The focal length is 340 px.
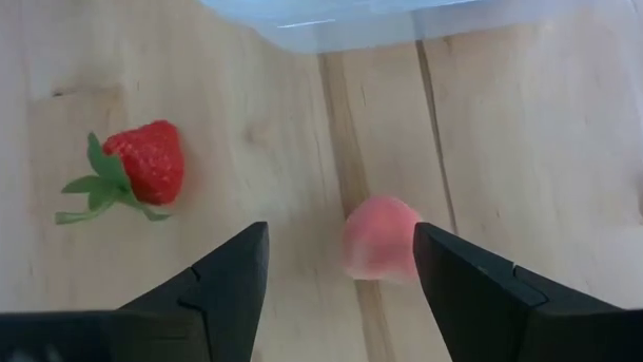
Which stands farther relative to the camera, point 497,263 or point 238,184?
point 238,184

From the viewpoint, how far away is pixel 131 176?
0.403 feet

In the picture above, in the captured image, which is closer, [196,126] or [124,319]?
[124,319]

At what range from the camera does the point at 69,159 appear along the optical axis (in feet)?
0.491

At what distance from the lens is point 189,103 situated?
0.495 ft

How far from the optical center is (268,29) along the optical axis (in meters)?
0.153

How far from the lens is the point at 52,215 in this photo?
0.148m

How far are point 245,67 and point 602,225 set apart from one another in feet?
0.549

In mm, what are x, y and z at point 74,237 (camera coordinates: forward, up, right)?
(147, -25, -107)

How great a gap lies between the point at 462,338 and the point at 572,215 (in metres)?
0.099

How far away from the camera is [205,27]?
154 millimetres

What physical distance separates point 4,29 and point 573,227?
10.57 inches

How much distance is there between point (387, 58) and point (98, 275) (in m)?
0.157

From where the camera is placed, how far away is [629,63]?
15.0 centimetres

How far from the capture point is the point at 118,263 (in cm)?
14.6

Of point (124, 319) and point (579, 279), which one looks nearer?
point (124, 319)

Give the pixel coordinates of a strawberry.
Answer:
(140, 163)

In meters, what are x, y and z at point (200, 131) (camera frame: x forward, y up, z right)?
(0.150, 0.022, -0.053)
